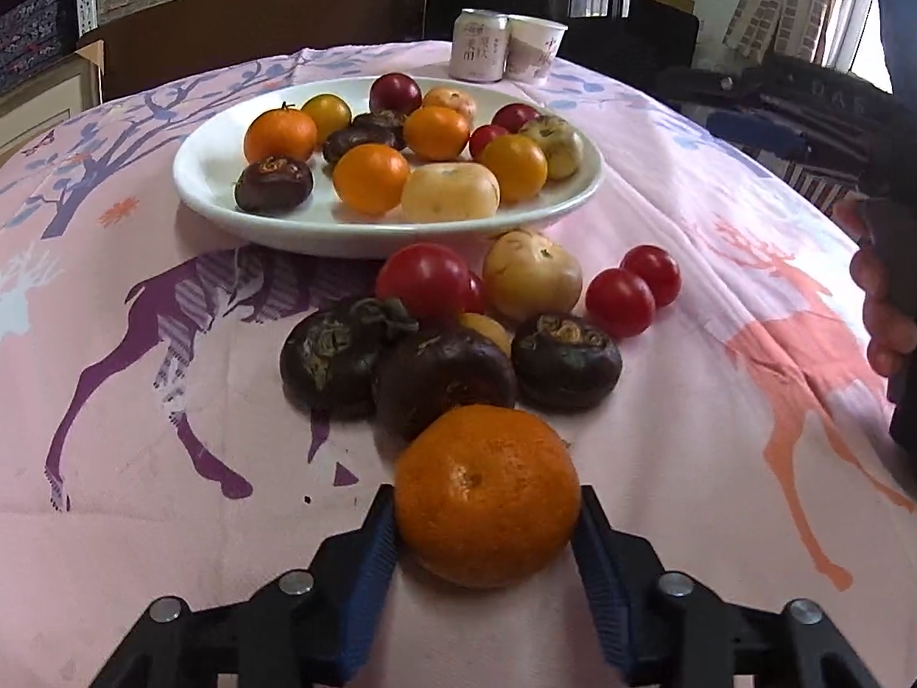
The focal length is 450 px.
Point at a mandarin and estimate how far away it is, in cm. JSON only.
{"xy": [485, 491], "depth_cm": 9.8}
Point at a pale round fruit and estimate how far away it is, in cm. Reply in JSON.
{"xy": [440, 191], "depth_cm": 17.8}
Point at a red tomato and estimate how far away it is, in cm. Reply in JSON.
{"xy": [648, 261], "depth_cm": 19.3}
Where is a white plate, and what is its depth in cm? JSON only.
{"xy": [211, 158], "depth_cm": 21.3}
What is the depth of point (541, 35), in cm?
40.8
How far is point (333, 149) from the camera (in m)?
0.222
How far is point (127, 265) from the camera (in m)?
0.180
